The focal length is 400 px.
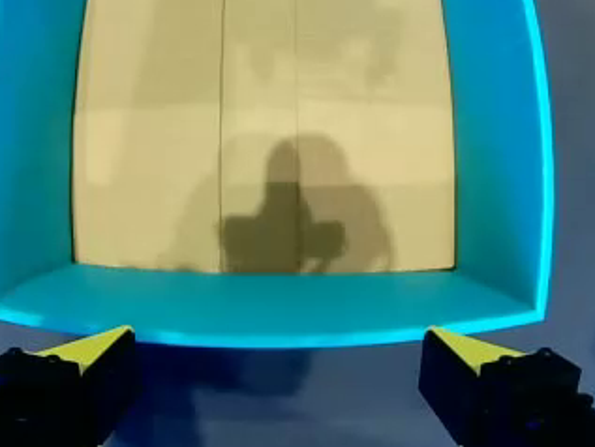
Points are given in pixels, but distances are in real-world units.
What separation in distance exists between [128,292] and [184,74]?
0.627ft

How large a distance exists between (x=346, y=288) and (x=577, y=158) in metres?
0.297

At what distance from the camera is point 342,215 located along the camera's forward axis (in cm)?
34.2

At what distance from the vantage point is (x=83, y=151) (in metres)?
0.325

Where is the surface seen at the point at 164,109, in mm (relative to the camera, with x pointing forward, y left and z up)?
(325, 117, 98)

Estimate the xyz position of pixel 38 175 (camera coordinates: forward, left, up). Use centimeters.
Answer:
(27.3, 21.1, 3.4)

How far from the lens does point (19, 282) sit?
0.246 metres

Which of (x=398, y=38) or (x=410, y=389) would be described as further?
(x=410, y=389)

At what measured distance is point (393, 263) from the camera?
0.349m

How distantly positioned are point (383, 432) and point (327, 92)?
1.128ft

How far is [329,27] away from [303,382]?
1.082 ft

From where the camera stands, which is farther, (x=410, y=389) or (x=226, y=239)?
(x=410, y=389)

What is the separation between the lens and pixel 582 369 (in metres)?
0.383

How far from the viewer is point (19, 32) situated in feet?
0.716

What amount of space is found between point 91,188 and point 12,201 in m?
0.096

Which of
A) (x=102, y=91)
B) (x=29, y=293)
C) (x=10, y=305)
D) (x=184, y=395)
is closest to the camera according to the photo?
(x=10, y=305)

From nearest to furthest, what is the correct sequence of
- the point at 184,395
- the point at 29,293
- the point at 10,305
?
the point at 10,305 → the point at 29,293 → the point at 184,395

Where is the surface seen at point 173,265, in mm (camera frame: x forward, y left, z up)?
(339, 109, -39)

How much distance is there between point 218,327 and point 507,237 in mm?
205

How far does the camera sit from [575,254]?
364 mm

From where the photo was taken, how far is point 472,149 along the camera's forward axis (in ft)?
1.012

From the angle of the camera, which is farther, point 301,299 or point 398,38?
point 398,38

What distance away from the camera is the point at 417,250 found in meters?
0.349
